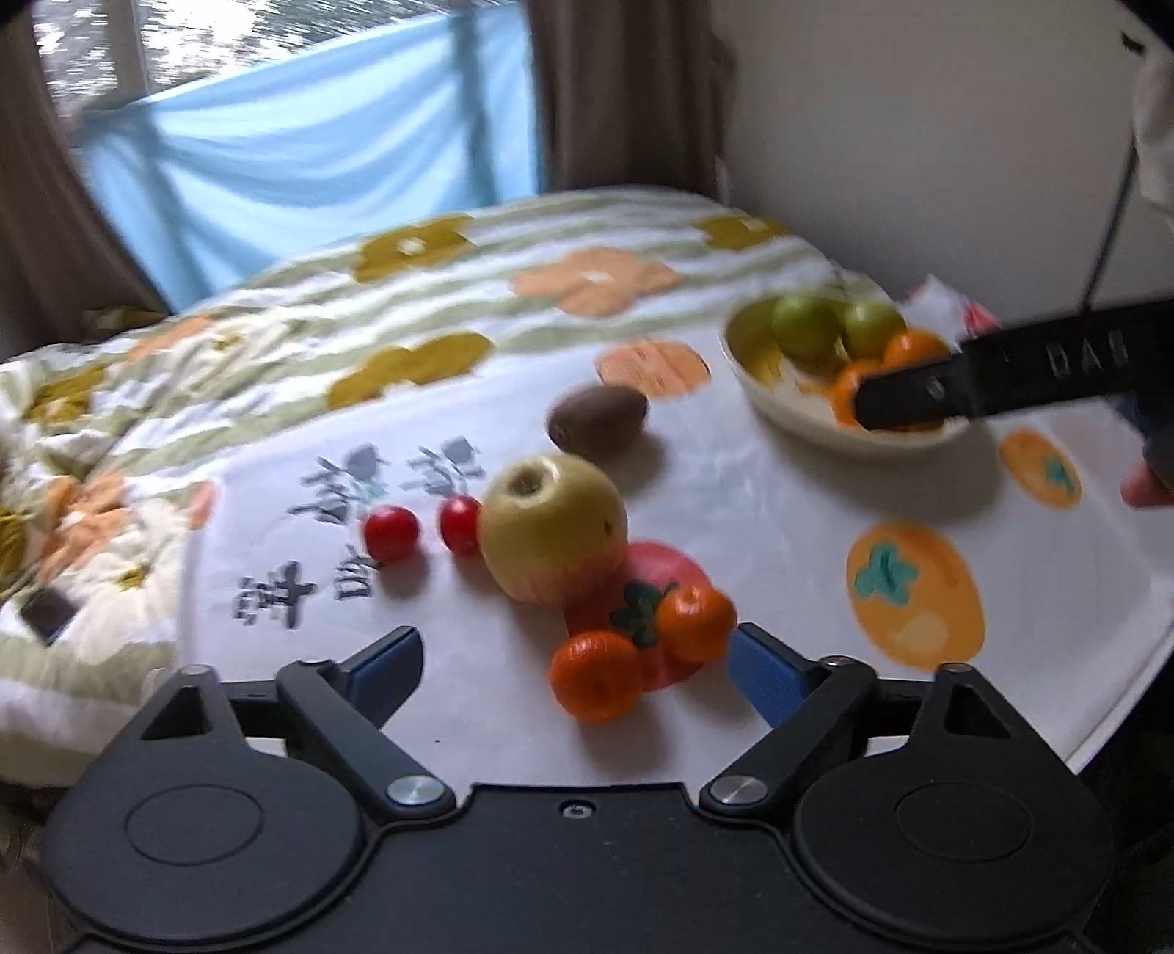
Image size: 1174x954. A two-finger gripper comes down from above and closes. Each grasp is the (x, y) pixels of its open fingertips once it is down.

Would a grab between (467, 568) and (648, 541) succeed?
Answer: Yes

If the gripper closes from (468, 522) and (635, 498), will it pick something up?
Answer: Yes

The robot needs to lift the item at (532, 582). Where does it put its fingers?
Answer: [[467, 550], [641, 516]]

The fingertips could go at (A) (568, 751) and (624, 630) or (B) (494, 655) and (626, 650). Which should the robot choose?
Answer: A

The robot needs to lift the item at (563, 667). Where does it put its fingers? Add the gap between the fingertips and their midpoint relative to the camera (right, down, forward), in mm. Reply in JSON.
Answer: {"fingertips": [[530, 693], [665, 682]], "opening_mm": 60, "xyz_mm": [9, 78, 231]}

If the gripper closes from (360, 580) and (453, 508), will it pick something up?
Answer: No

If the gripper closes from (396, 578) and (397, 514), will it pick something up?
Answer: Yes

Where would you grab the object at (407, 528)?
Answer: [[395, 500], [407, 591]]

